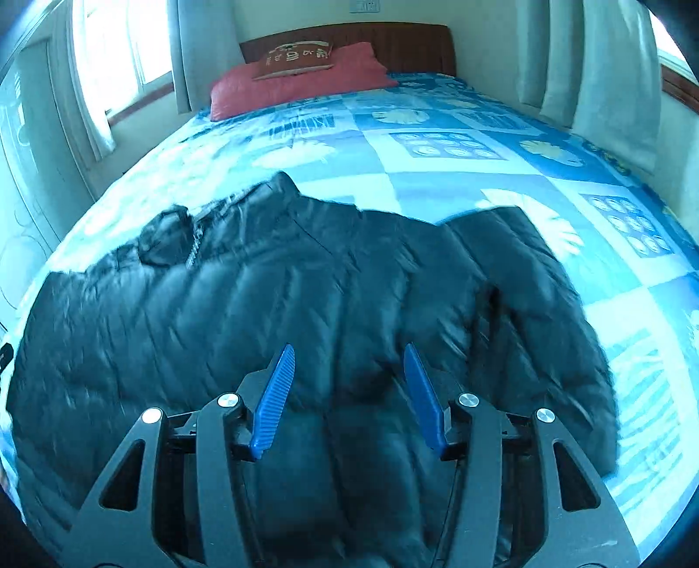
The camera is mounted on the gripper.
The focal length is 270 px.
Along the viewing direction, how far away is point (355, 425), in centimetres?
12.0
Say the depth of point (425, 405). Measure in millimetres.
82
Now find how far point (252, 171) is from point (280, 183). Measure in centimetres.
15.4
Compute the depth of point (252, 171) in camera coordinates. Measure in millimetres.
378
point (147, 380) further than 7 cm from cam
Yep.
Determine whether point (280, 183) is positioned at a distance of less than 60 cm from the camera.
Yep.
